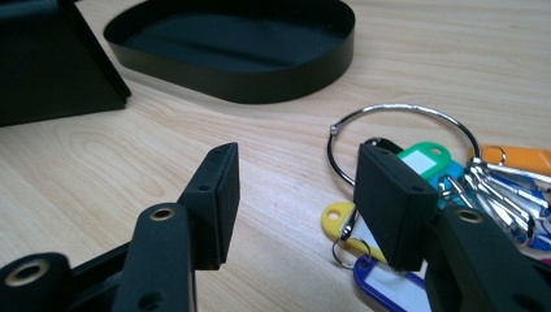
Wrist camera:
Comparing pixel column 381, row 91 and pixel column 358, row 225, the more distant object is pixel column 381, row 91.
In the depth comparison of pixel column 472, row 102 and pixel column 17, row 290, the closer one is pixel column 17, row 290.
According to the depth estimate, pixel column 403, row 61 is 24.2 cm from the camera.
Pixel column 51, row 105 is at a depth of 24.9 cm.
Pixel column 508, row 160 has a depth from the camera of 15.1 cm.
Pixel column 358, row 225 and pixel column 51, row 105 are 27.5 cm apart.
